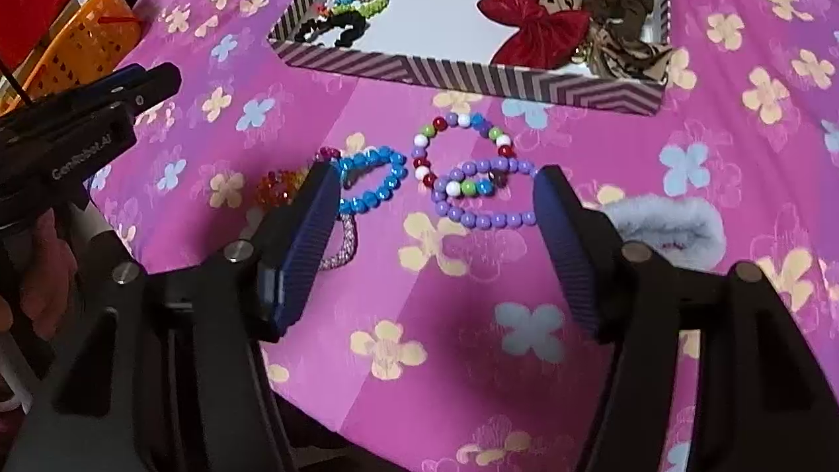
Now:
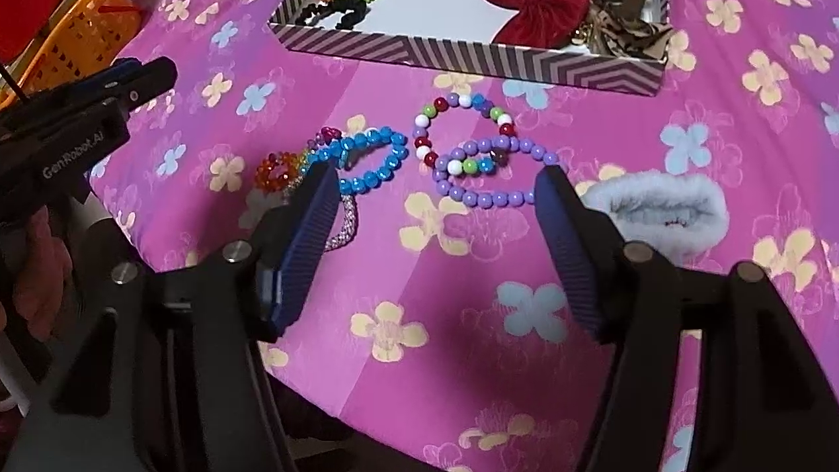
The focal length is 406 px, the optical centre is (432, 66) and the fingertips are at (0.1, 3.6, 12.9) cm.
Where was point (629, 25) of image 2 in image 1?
[629, 45]
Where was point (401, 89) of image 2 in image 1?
[400, 107]
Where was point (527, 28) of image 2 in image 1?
[526, 47]
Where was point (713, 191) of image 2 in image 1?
[711, 215]
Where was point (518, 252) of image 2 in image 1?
[516, 273]
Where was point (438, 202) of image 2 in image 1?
[437, 223]
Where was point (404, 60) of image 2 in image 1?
[403, 78]
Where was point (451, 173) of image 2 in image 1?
[449, 194]
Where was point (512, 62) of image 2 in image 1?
[511, 83]
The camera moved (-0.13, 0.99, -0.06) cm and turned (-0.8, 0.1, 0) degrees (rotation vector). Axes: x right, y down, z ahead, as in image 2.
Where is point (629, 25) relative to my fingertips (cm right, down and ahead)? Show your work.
Same point in image 1: (629, 45)
Lens distortion: too large to triangulate
Depth by eye ~ 23.3 cm
Right of the camera ~ 12.4 cm
Down from the camera ~ -2.6 cm
Offset = (right, down, depth) - fingertips = (12.4, -2.6, 23.3) - (0.1, 3.6, 12.9) = (12.3, -6.2, 10.4) cm
Would the fingertips close on that exact spot? no
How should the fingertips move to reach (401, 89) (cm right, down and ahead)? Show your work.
Same point in image 1: (400, 107)
Lens distortion: too large to triangulate
Depth by eye ~ 31.1 cm
Right of the camera = (x - centre x) * depth / focal length = (401 - 432) * 31.1 / 406 = -2.4 cm
Down from the camera = (y - centre y) * depth / focal length = (89 - 66) * 31.1 / 406 = 1.8 cm
Offset = (right, down, depth) - fingertips = (-2.4, 1.8, 31.1) - (0.1, 3.6, 12.9) = (-2.5, -1.8, 18.2) cm
Would the fingertips close on that exact spot? no
